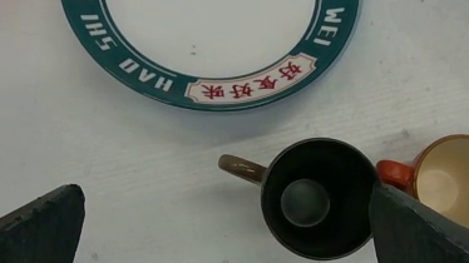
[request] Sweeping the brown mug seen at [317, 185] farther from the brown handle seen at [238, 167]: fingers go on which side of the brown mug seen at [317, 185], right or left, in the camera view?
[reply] left
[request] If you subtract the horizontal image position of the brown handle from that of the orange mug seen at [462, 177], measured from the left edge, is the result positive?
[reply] yes
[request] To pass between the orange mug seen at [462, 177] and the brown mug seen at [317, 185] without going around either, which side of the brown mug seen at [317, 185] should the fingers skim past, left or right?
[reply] right
